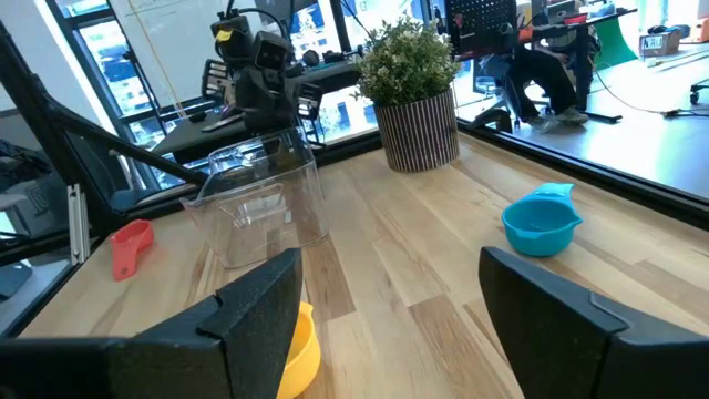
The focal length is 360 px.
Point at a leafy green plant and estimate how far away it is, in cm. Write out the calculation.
Pixel: (407, 67)
Endpoints: (360, 71), (450, 49)
Apparent size = sqrt((450 - 360)^2 + (71 - 49)^2) = 93 px
Actual size: about 13.9 cm
Distance from the camera = focal length * actual size / apparent size = 360 * 13.9 / 93 = 53.8 cm
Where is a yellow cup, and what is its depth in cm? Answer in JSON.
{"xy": [304, 354], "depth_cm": 26.5}
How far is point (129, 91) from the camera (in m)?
3.27
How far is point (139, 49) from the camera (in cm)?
287.6
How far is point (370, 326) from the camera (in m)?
0.32
